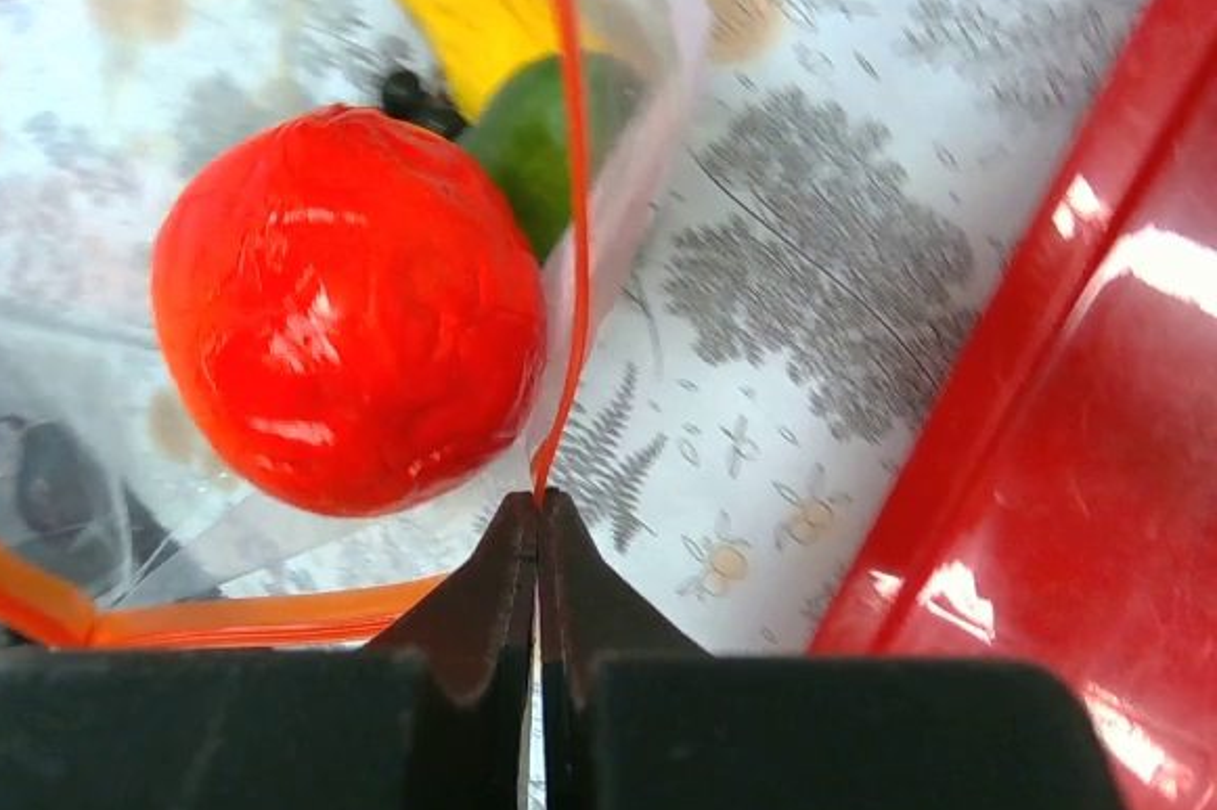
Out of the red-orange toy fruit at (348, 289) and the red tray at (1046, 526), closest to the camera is the red-orange toy fruit.
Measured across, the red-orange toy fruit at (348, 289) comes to 6.6 cm.
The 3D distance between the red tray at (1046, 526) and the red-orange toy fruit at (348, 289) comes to 21.0 cm.
